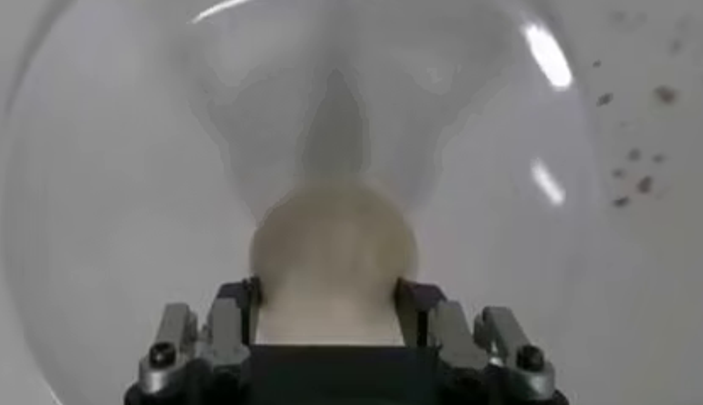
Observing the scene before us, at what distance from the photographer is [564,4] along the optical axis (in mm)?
307

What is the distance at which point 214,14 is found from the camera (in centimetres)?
26.1

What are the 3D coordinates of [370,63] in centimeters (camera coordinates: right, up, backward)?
(0.9, 7.2, -28.7)

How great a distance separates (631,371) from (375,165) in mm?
200

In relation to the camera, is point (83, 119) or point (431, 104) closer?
point (83, 119)

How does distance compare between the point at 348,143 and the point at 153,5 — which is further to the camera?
the point at 348,143

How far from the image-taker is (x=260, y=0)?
26.6cm

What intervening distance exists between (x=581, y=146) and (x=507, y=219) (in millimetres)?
57

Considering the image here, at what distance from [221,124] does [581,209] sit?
20.2 centimetres

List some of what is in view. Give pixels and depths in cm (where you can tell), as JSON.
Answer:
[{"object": "baozi", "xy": [331, 255]}, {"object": "plate", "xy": [126, 153], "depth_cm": 26.2}]

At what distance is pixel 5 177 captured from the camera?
236 mm

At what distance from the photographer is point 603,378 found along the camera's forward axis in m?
0.347

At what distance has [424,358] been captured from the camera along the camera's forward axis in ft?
0.554

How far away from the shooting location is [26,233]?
248 mm

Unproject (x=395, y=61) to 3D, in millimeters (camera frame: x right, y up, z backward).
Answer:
(22, 73, -290)

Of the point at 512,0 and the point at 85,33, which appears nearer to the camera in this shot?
the point at 85,33

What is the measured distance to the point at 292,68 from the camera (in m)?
0.278

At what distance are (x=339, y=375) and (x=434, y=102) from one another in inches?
7.01
